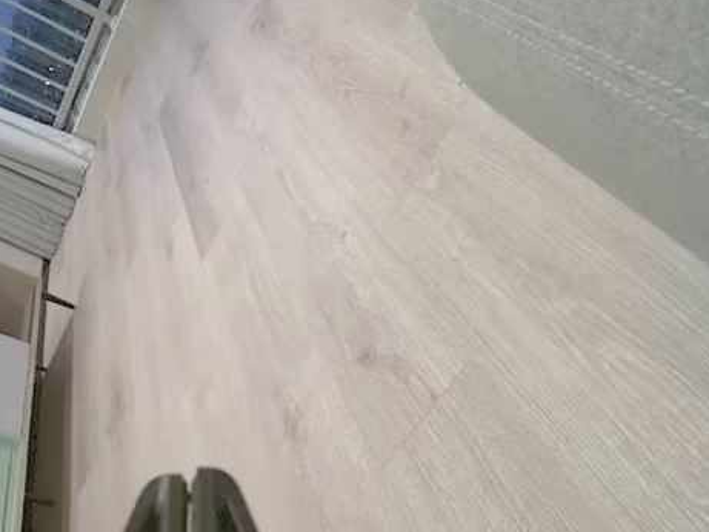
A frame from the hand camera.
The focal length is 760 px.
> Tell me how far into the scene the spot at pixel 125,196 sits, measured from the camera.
The depth is 2.728 metres.
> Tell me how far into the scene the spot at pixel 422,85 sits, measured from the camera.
The depth is 1.145 metres.
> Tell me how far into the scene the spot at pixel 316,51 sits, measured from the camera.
The depth is 1.572 metres.
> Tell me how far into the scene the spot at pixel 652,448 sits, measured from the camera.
The depth is 0.618 metres.
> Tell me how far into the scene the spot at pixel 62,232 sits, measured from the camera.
The depth is 3.823 metres.
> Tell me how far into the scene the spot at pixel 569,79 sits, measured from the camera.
The depth is 0.378 metres.
